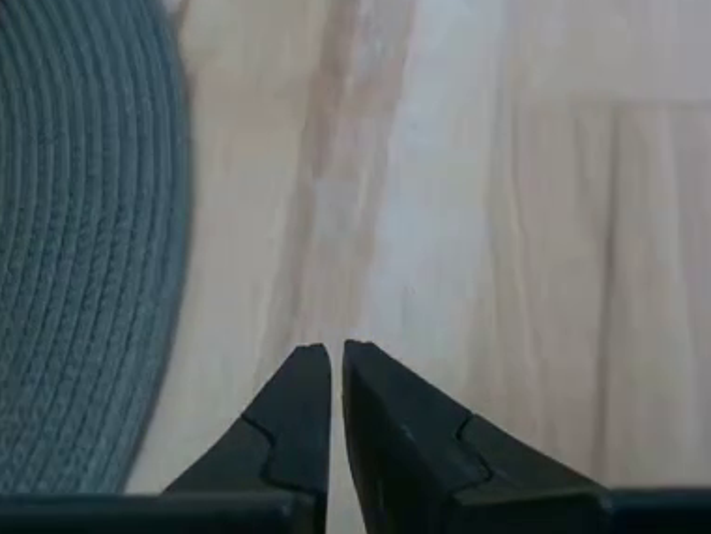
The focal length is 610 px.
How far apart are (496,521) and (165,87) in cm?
15.2

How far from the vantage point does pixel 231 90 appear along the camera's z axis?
16.5 centimetres

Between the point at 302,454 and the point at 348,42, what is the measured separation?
0.127m

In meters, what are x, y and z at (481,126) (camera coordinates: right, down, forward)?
(0.030, -0.034, 0.150)

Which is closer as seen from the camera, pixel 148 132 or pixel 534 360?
pixel 534 360

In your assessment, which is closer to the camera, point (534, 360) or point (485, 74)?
point (534, 360)

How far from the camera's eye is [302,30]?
0.549ft

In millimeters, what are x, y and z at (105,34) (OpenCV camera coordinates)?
(-78, -73, 179)

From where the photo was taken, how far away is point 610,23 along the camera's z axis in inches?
6.00

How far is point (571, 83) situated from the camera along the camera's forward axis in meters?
0.149

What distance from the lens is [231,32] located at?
0.172 m

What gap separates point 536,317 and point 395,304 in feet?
0.097

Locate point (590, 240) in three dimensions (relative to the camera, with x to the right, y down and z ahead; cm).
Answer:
(5.0, -0.6, 13.8)

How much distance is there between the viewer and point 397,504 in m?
0.077

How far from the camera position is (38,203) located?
0.542 ft

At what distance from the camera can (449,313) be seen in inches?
5.44

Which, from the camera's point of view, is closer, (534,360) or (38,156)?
(534,360)

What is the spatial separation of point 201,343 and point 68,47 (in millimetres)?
108

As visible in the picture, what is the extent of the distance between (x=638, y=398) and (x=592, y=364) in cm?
1.0

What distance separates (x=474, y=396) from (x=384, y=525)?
0.054m

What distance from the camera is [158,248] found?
15.3 centimetres
